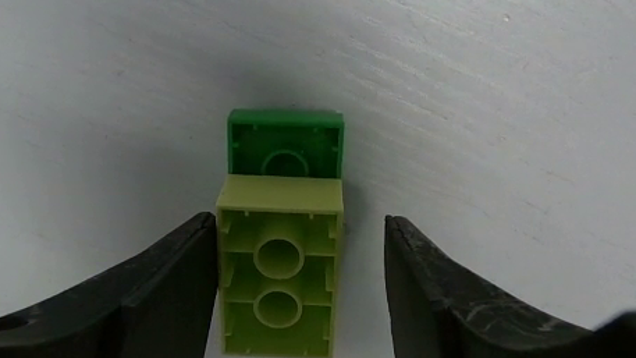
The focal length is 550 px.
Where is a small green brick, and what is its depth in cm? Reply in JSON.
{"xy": [279, 223], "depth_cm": 13.8}
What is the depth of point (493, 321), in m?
0.076
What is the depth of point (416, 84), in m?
0.157
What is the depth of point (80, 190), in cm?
17.2
